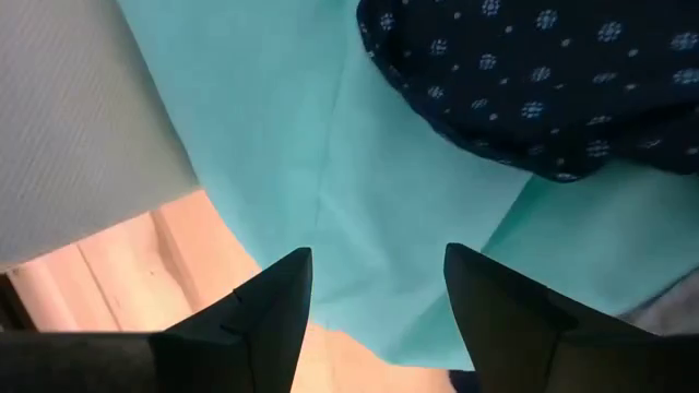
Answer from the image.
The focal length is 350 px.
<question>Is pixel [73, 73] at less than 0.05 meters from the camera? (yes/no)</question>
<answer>no</answer>
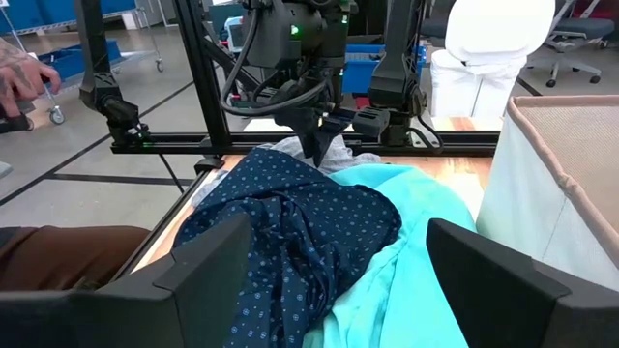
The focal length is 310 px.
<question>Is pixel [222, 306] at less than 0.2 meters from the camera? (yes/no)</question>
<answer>yes</answer>
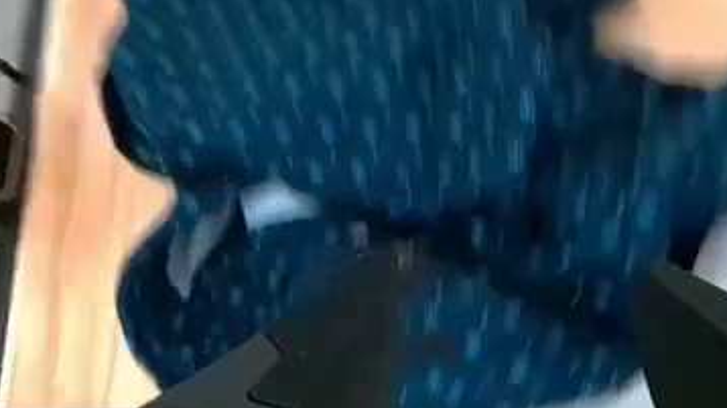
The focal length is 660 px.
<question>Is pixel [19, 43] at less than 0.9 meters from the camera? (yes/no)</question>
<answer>yes</answer>
